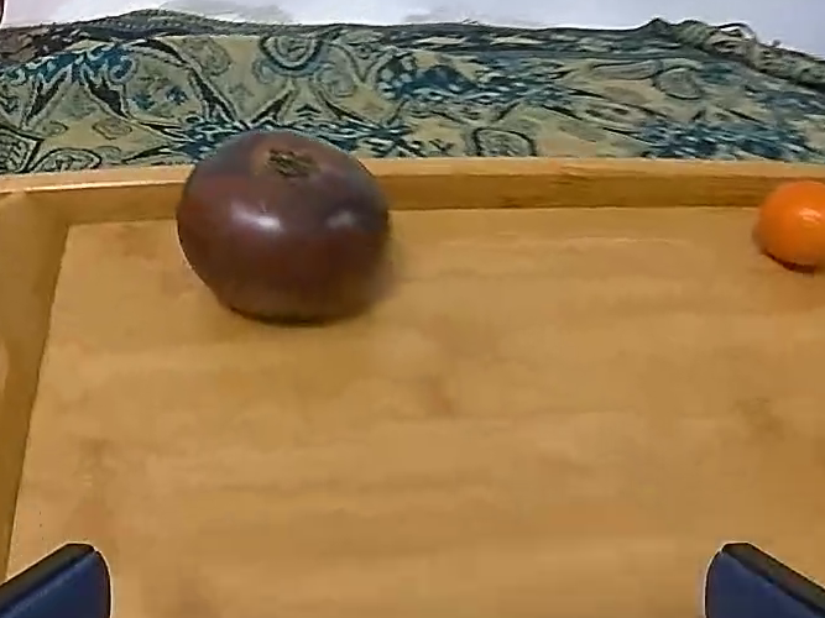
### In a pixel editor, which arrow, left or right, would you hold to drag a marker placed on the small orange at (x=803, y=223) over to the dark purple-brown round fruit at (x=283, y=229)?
left

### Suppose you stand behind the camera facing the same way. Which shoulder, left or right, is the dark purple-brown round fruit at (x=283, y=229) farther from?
right

